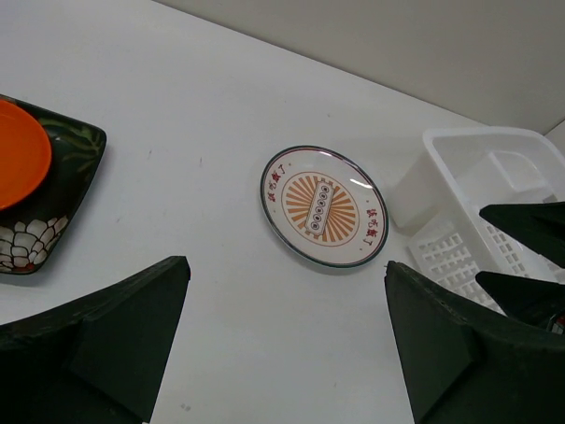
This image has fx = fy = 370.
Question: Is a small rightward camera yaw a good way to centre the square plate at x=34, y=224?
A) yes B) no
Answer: B

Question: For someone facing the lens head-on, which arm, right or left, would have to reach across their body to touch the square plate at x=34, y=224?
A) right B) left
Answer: B

